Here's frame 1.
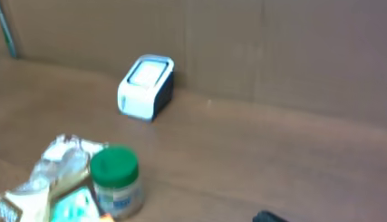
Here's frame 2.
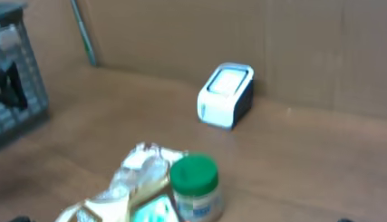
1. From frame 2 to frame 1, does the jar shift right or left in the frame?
left
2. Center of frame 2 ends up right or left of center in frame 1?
left
